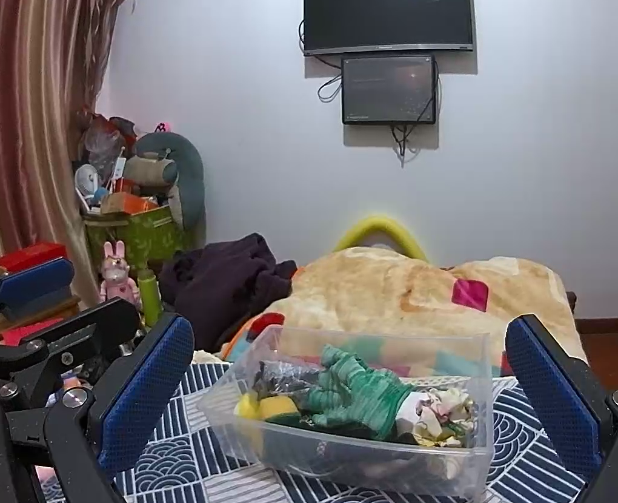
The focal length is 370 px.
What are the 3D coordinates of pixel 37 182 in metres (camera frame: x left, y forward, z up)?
(1.357, 1.475, 0.293)

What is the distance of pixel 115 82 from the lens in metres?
1.944

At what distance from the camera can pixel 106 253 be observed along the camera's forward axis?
3.632 ft

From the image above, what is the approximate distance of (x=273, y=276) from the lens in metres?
0.898

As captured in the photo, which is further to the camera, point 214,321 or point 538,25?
point 538,25

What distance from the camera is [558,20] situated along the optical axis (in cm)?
110.0

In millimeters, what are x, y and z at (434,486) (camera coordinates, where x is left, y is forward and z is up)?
(-95, 251, -196)

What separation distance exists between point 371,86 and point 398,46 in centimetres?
20.5

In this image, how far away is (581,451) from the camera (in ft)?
0.215

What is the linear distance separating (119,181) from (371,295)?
1461mm

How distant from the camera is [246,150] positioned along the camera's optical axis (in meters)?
1.779

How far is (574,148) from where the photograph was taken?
125.6 cm

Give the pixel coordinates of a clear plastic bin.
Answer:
[359, 451]

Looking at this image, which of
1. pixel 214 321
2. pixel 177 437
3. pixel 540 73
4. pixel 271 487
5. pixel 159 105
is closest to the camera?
pixel 271 487

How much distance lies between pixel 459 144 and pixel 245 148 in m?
1.008

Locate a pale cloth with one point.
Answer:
(439,409)

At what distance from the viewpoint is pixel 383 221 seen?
1.632 metres

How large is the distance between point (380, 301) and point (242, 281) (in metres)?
0.318

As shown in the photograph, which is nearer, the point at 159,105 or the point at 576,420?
the point at 576,420

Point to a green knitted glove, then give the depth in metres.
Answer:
[359,395], 0.281 metres
